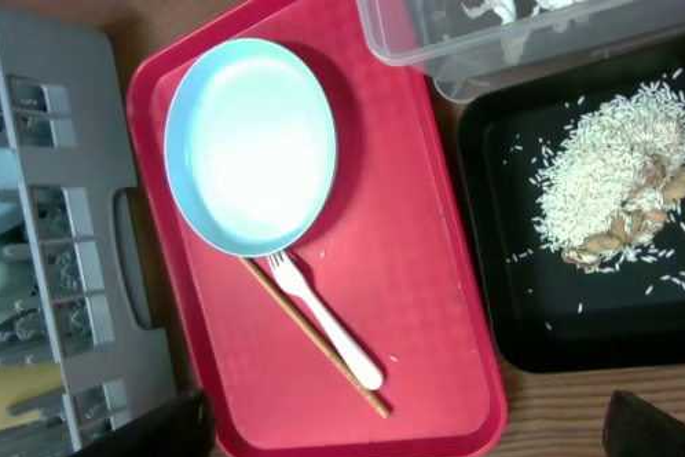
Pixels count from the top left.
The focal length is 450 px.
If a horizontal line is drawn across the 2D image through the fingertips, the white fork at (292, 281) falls above it.
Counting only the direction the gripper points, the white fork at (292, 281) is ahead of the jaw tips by 27.3 centimetres.
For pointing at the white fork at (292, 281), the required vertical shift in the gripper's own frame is down.
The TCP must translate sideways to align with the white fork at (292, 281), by 10.4 centimetres left.
